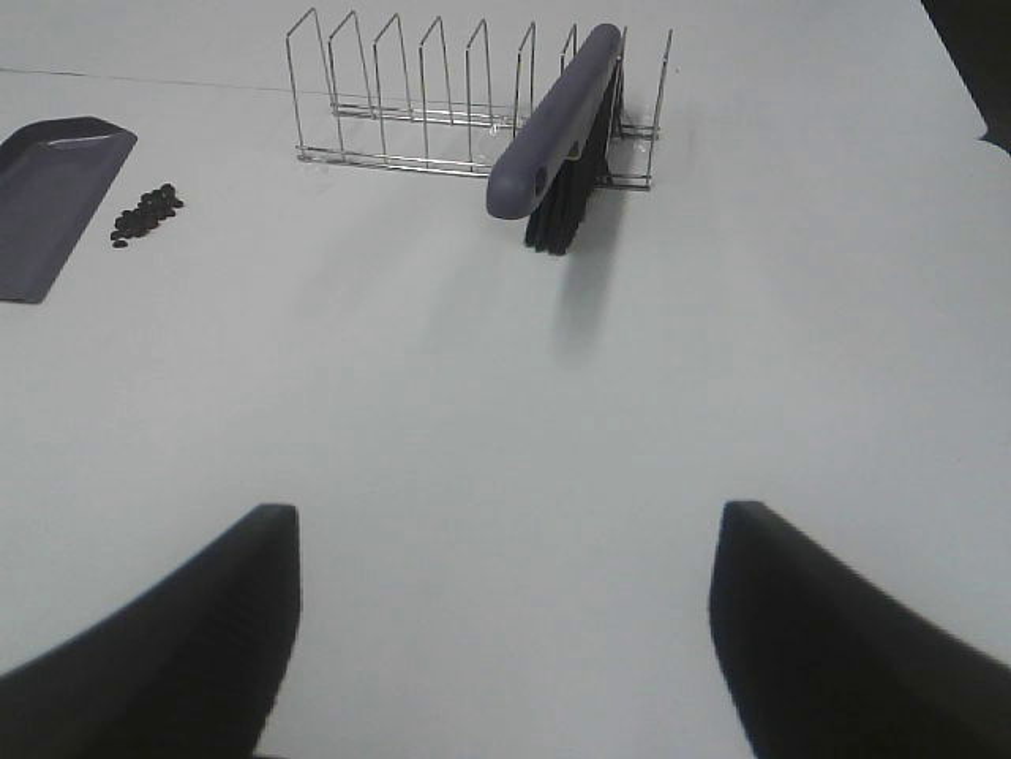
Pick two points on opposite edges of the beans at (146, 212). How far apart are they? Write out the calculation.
Physical span: about 6.1 cm
Edges: (111, 237), (176, 193)
Span in the image = sqrt((176 - 111)^2 + (237 - 193)^2) = 78 px
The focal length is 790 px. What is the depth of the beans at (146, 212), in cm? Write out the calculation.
Depth = focal length * physical span / span in the image = 790 * 6.1 / 78 = 61.8 cm
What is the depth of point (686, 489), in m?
0.44
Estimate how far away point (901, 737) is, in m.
0.07
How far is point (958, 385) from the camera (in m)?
0.49
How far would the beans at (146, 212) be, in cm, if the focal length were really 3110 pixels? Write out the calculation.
Depth = focal length * physical span / span in the image = 3110 * 6.1 / 78 = 243.2 cm
